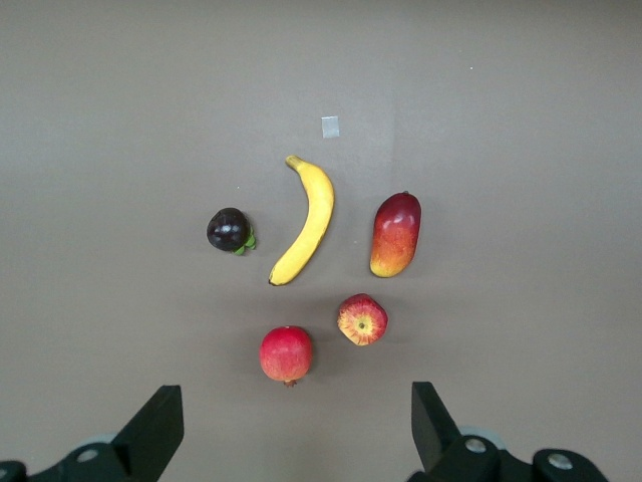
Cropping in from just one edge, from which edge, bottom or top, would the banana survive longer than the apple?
Bottom

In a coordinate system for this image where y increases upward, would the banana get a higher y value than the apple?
Yes

